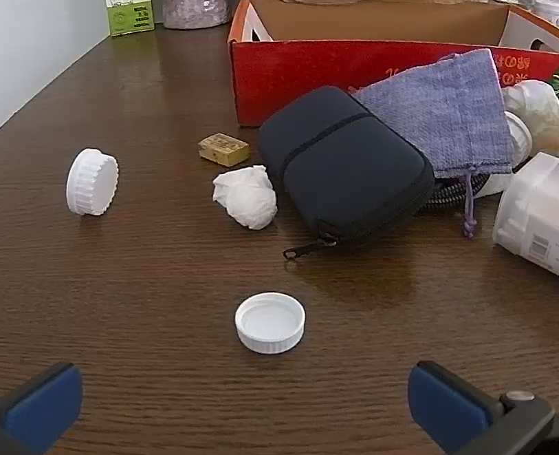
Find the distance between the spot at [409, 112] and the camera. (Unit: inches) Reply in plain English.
The spot at [409, 112] has a depth from the camera of 12.2in.
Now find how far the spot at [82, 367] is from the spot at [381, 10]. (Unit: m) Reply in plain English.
distance from the spot at [381, 10] to the spot at [82, 367] is roughly 0.514m
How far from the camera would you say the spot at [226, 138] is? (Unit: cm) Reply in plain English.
The distance from the camera to the spot at [226, 138] is 36.8cm.
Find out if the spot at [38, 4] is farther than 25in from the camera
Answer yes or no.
Yes
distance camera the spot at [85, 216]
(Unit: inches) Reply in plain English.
The camera sees the spot at [85, 216] at a depth of 12.3in.
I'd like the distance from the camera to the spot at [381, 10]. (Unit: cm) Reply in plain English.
In camera coordinates, the spot at [381, 10] has a depth of 55.9cm.
